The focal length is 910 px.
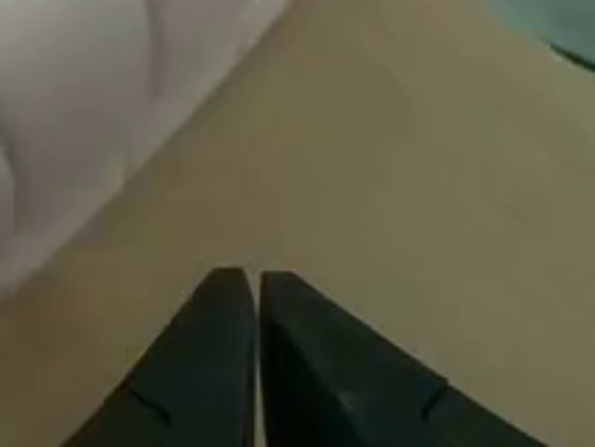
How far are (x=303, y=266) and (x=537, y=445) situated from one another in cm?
7.3

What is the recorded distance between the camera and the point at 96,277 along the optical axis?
139 millimetres

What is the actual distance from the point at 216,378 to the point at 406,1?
95mm

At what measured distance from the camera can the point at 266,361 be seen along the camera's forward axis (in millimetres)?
94

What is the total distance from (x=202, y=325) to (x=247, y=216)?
0.055 metres

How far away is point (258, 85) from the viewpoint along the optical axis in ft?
0.486

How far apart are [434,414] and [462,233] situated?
0.240 feet

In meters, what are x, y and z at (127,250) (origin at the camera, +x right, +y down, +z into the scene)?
(-0.026, 0.004, 0.140)

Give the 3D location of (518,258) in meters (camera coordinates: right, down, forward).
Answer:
(0.033, 0.005, 0.144)

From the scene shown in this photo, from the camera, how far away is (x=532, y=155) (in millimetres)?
149

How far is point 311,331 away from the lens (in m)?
0.090

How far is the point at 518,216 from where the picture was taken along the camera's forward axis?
0.478ft

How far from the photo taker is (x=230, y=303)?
9.4 cm

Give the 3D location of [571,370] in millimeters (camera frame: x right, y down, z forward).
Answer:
(39, 21, 139)

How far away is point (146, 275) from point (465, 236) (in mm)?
49

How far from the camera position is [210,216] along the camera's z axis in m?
0.142

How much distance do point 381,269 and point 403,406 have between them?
67 millimetres

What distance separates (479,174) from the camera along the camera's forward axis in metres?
0.147
